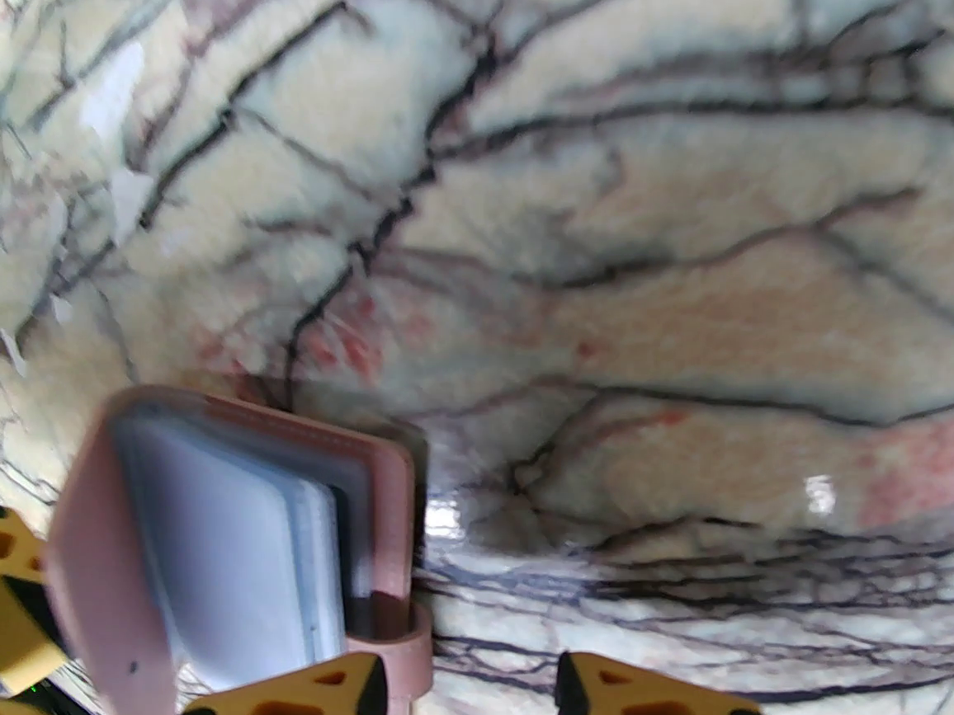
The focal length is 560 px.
Operator: Is the gripper going to be short of the marble even after moving 2 centimeters in the direction it points?
[1] Yes [2] No
Robot: 1
Operator: I need to know whether the card holder at [101, 593] is less than 6 centimeters from the hand's fingertips.
[1] Yes [2] No
Robot: 2
Operator: In the wrist camera image, what side-to-side and up-down translation aligns the tool tip with the marble?
[1] 3.2 centimeters to the right, 6.3 centimeters up [2] 3.2 centimeters to the left, 6.3 centimeters down [3] 3.2 centimeters to the right, 6.3 centimeters down [4] 3.2 centimeters to the left, 6.3 centimeters up
Robot: 1
